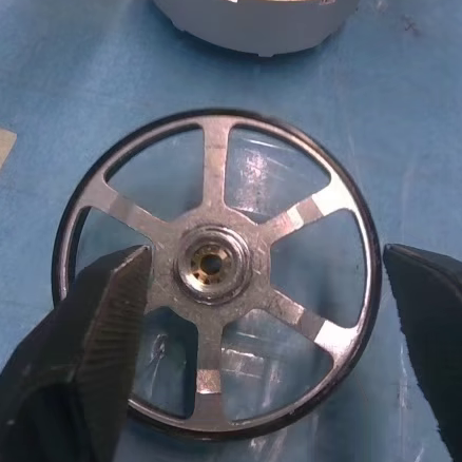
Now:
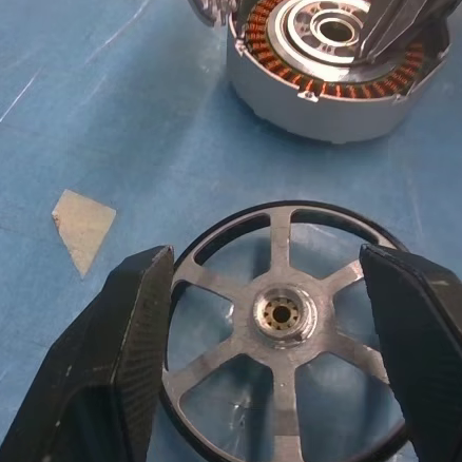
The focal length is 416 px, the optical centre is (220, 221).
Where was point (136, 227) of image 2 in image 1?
[40, 151]
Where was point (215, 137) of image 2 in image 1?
[131, 53]
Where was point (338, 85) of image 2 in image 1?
out of view
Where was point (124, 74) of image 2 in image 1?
out of view
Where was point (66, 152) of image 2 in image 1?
out of view
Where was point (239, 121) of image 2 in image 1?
[159, 36]
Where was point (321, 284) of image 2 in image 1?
moved
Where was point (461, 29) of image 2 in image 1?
out of view
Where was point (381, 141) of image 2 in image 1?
[312, 58]
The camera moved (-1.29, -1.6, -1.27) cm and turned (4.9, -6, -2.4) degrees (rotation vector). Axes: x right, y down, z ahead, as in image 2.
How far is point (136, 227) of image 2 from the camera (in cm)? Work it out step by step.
In image 1: (40, 151)
Lens distortion: small
Corrected for the turn = (40, 151) rotated by (-4.9, 6, 2.4) degrees = (93, 183)
Shift in y = 183 − 227 = -44 px
Pixels from centre = 183 − 221 = -38 px
Depth = (focal length × move down − pixels from centre × move ahead) ÷ shift = (416 × (-1.6) − (-38) × (-1.27)) ÷ (-44) = (-665.6 − 48.26) ÷ (-44) = -713.86 ÷ (-44) = 16.2 cm
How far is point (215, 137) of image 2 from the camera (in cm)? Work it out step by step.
In image 1: (131, 53)
Lens distortion: small
Corrected for the turn = (131, 53) rotated by (-4.9, 6, 2.4) degrees = (184, 93)
Shift in y = 93 − 137 = -44 px
Pixels from centre = 93 − 221 = -128 px
Depth = (focal length × move down − pixels from centre × move ahead) ÷ shift = (416 × (-1.6) − (-128) × (-1.27)) ÷ (-44) = (-665.6 − 162.56) ÷ (-44) = -828.16 ÷ (-44) = 18.8 cm
